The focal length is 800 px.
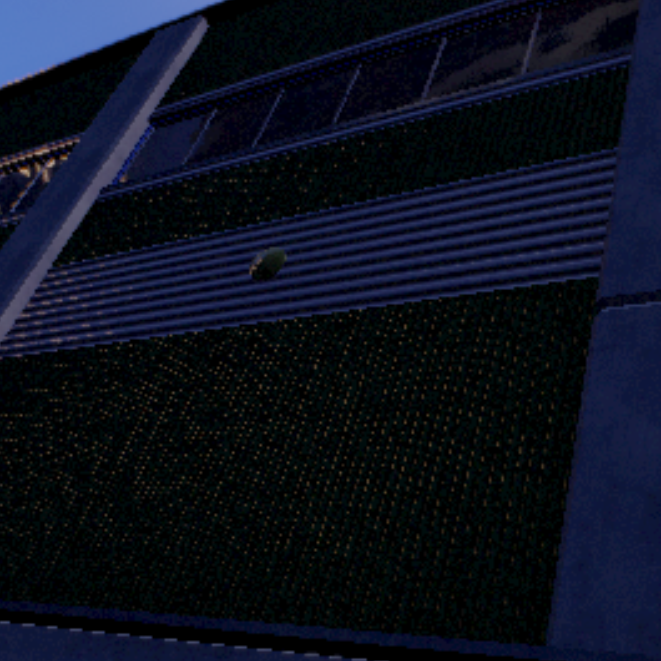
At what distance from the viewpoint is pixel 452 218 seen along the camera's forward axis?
7.13 metres

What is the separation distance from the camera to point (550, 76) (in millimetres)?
7957

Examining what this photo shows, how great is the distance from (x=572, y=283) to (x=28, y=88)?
1307cm

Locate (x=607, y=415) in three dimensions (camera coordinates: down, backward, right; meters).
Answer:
(0.52, -4.68, 1.68)

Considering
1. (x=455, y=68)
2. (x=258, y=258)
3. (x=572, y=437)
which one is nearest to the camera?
(x=572, y=437)

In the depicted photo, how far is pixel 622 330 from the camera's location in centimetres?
507

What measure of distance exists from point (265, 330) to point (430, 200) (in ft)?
6.30

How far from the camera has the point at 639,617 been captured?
12.3 ft

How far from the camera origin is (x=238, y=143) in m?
10.6

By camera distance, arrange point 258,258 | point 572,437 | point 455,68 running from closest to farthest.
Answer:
point 572,437 < point 258,258 < point 455,68

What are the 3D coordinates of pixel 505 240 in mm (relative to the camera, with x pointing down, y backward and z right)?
(-705, -6587, 1447)

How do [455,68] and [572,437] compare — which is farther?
[455,68]

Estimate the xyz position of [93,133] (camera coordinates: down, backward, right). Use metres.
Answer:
(-2.75, -12.26, -3.36)

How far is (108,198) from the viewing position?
36.1ft

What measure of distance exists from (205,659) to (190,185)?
20.8 ft

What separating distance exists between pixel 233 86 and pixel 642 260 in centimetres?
758

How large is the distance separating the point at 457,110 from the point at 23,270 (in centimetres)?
553

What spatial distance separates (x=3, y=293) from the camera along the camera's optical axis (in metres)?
10.00

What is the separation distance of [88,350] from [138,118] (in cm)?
473

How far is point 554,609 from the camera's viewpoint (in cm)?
400

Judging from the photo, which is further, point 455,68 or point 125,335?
point 455,68

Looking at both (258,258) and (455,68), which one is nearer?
(258,258)

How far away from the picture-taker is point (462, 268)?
661cm
